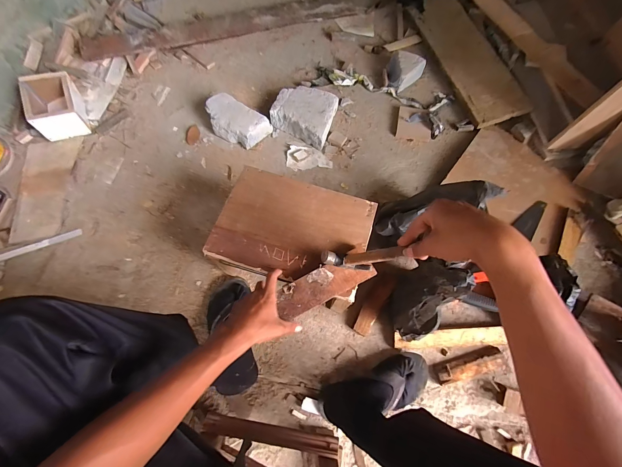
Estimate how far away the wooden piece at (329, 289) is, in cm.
54.6
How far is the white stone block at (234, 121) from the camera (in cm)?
94.4
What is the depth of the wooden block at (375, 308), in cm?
75.1
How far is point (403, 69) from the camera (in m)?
1.010
